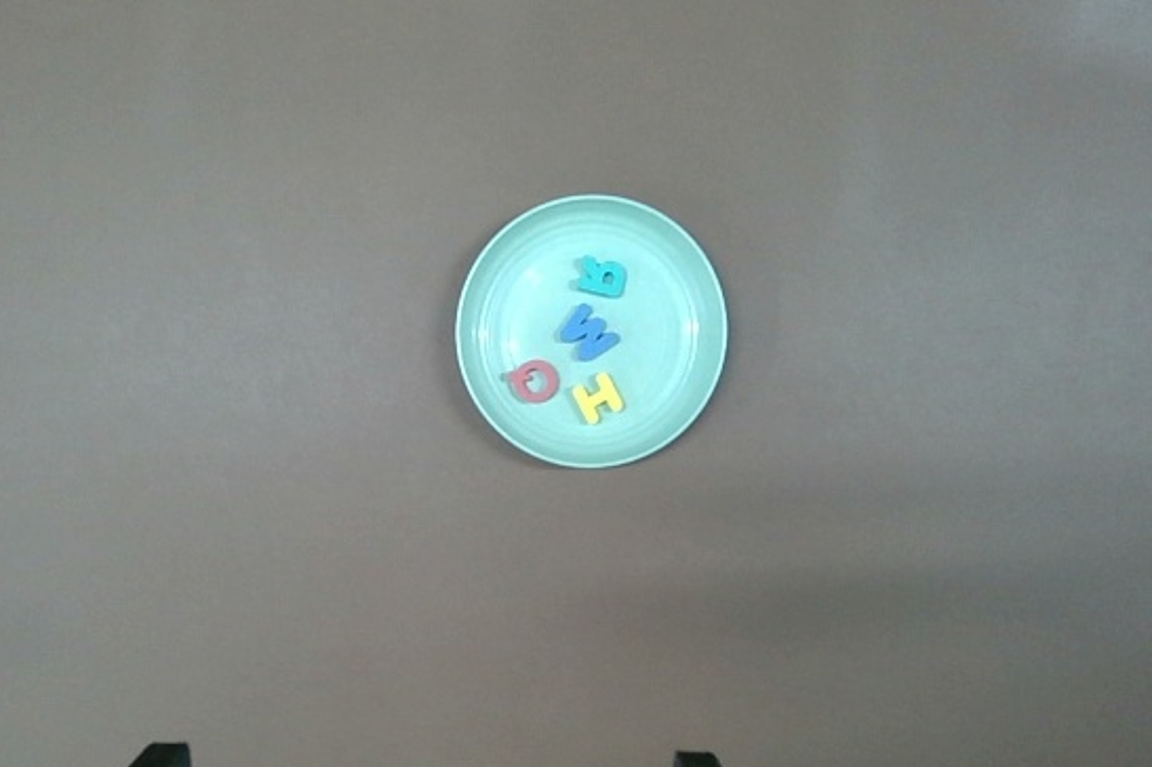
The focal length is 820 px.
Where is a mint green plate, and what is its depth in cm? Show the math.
Position in the image: (611, 253)
Edge pixels: (591, 194), (591, 466)
Size in pixels = 466 - 194 = 272 px
True size ≈ 20.0 cm
Distance = focal length · true size / size in pixels = 820 · 20.0 / 272 = 60.3 cm
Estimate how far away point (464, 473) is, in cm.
64.0
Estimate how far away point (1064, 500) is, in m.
0.628
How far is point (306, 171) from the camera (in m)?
0.623
